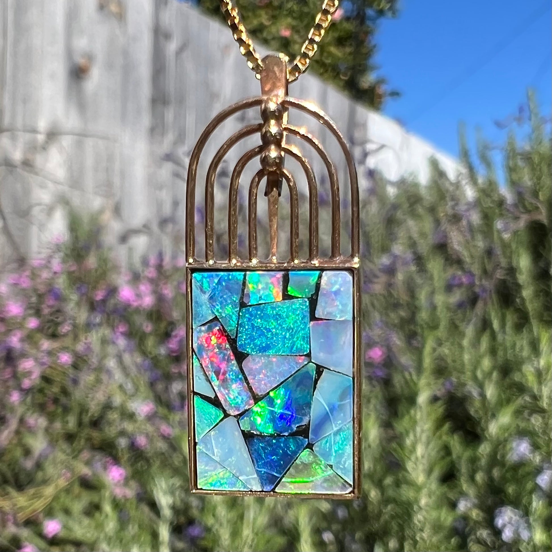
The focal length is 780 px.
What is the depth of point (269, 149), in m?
0.074
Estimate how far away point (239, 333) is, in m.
0.075
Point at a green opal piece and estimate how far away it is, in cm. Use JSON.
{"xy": [312, 477], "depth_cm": 7.5}
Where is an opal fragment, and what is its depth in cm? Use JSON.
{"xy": [221, 368], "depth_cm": 7.5}
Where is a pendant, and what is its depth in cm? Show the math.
Location: (272, 327)
Opposite edges: (272, 55), (275, 495)
Span in pixels = √((275 − 272)² + (495 − 55)²) = 440 px
True span ≈ 4.2 cm
Depth = focal length × true span ÷ span in pixels = 780 × 4.2 ÷ 440 = 7.4 cm
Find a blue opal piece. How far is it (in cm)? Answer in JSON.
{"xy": [282, 406], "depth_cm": 7.5}
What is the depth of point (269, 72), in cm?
7.3
